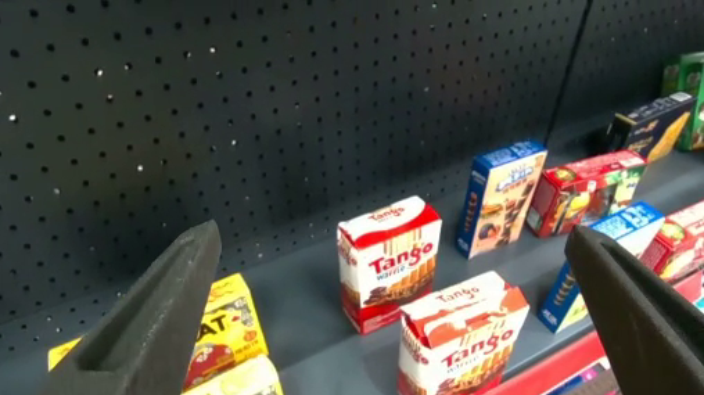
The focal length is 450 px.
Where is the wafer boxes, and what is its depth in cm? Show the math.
Location: (391, 264)
Opposite edges: (341, 282), (438, 246)
Apparent span = √((438 - 341)² + (282 - 246)²) = 103 px
Actual span ≈ 10.8 cm
Distance = focal length · actual span / apparent span = 450 · 10.8 / 103 = 47.2 cm
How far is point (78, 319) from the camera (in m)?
0.504
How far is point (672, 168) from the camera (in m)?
0.730
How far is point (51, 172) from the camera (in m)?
0.404
